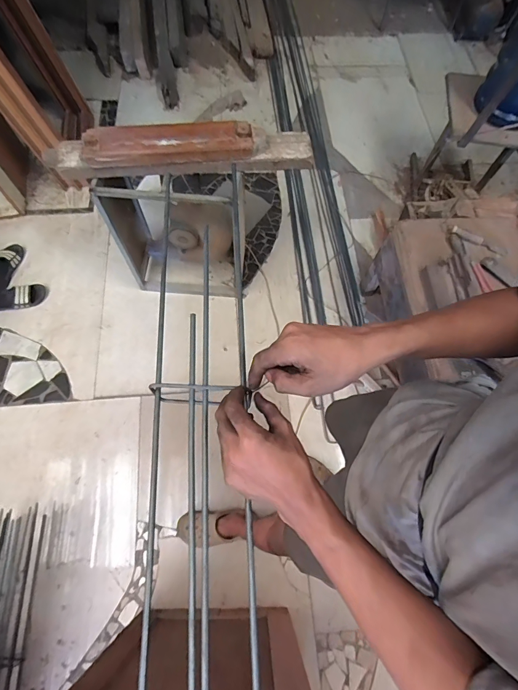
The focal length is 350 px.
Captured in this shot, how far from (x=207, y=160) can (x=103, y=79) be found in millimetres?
1652

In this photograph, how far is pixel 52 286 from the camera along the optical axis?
1652mm

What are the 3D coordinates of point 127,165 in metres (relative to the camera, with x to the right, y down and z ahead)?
(-0.394, -0.538, 1.060)

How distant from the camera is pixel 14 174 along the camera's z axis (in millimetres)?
1777

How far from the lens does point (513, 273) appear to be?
1241mm

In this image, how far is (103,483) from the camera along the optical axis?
1.36 m

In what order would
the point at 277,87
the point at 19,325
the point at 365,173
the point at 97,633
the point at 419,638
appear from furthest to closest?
the point at 277,87 → the point at 365,173 → the point at 19,325 → the point at 97,633 → the point at 419,638

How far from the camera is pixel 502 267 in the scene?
124.9cm

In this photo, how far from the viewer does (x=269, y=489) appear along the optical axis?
0.35 metres

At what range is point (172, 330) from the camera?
160.6 centimetres

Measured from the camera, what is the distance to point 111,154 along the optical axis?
1.03 meters

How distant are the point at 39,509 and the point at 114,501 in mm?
266

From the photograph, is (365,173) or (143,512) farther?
(365,173)

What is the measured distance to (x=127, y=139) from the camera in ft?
3.43

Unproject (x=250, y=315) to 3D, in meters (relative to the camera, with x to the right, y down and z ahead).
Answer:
(-0.040, -0.135, 1.603)

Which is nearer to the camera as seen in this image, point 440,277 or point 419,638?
point 419,638

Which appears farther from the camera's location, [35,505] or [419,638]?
[35,505]

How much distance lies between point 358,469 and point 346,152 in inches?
78.65

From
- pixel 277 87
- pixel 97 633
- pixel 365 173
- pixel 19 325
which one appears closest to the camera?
pixel 97 633

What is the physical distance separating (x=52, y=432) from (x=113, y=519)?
0.42m

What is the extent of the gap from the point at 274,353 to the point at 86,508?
1.33m

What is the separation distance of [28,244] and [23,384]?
2.353 ft

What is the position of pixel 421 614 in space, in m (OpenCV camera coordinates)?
(0.135, 0.223, 0.294)
